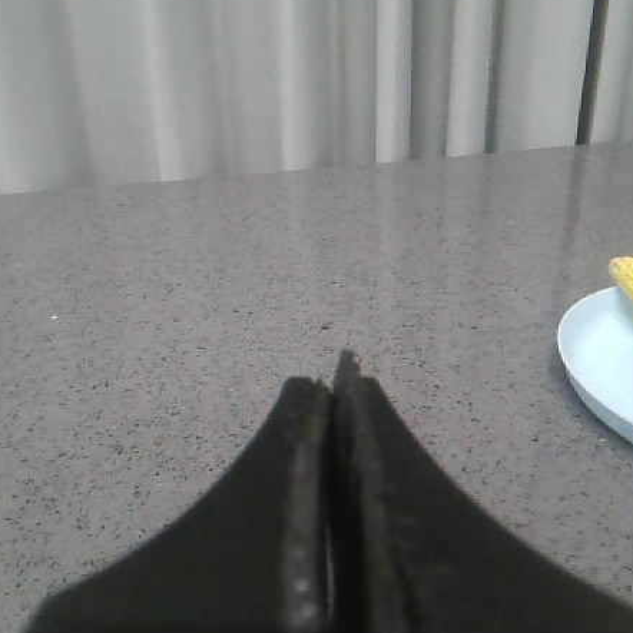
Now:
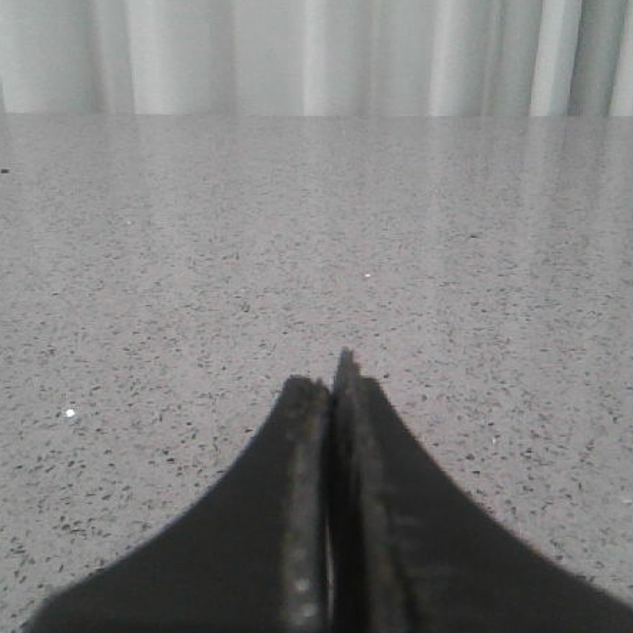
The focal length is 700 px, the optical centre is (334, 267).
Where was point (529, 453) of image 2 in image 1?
hidden
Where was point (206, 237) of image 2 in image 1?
[75, 361]
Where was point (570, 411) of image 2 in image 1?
hidden
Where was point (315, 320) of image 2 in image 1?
[185, 454]
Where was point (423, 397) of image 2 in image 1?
hidden
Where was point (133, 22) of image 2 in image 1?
out of view
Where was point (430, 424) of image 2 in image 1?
hidden
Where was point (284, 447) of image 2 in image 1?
on the gripper
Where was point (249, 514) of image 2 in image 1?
on the gripper
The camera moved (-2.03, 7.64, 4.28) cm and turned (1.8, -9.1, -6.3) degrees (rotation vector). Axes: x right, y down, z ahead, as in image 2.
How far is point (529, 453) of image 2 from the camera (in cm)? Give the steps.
In image 1: hidden, so can't triangulate
Depth ≈ 23.7 cm
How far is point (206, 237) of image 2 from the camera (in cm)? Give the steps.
In image 1: (75, 361)
Lens distortion: small
With the camera's turn undone = (75, 361) rotated by (-1.8, 9.1, 6.3) degrees = (185, 357)
Shift in y = 357 - 237 = 120 px
Pixels from centre = 357 - 267 = 90 px
Depth = (focal length · move down - pixels from centre · move ahead) / shift = (700 · 7.64 - 90 · 4.28) / 120 = (5348 - 385.2) / 120 = 4962.8 / 120 = 41.4 cm
